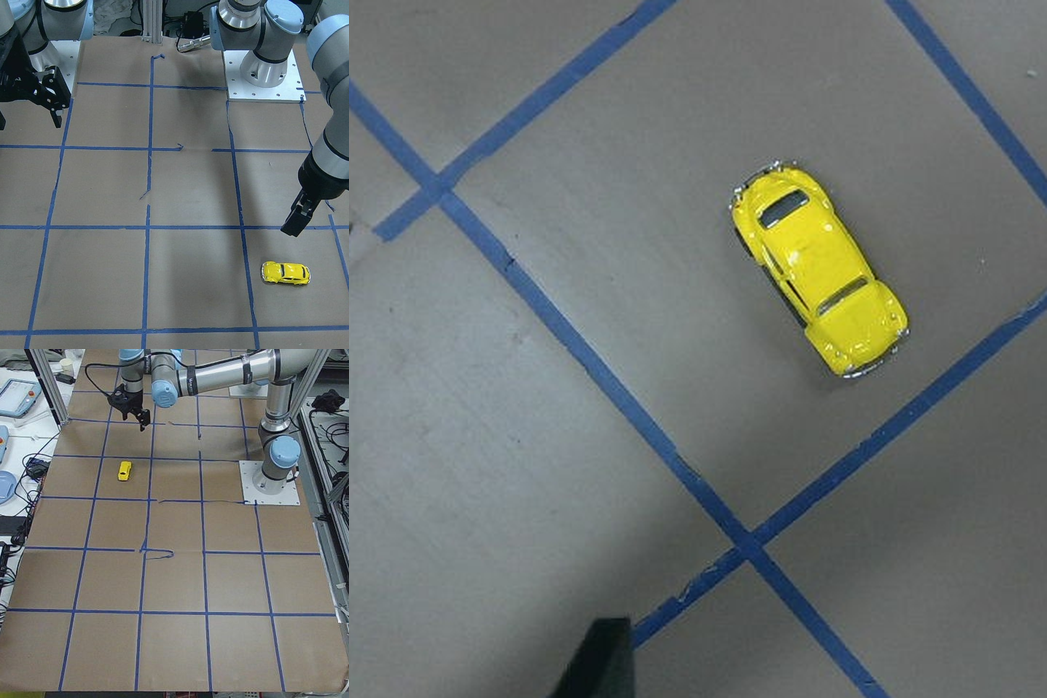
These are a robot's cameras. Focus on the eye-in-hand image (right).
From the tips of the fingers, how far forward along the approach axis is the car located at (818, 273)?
8.0 inches
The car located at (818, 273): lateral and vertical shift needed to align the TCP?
left by 0.1 inches, up by 3.2 inches
